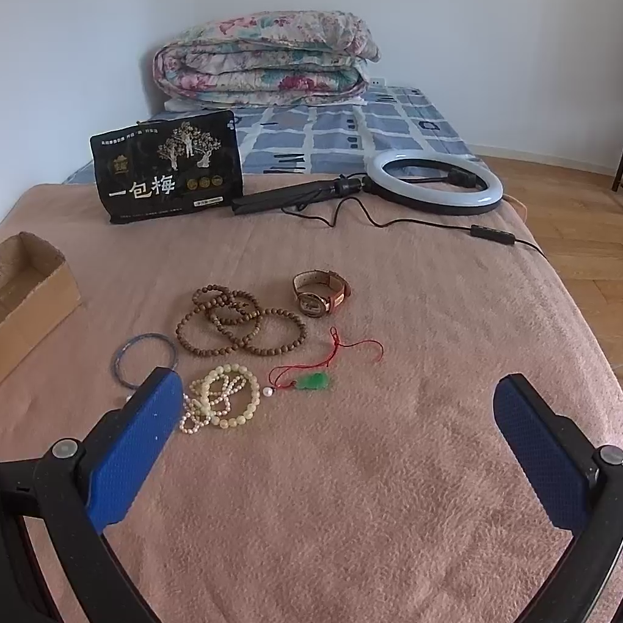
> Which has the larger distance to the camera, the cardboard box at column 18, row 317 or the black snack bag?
the black snack bag
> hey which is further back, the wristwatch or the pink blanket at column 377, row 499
the wristwatch
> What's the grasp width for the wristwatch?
2.3 in
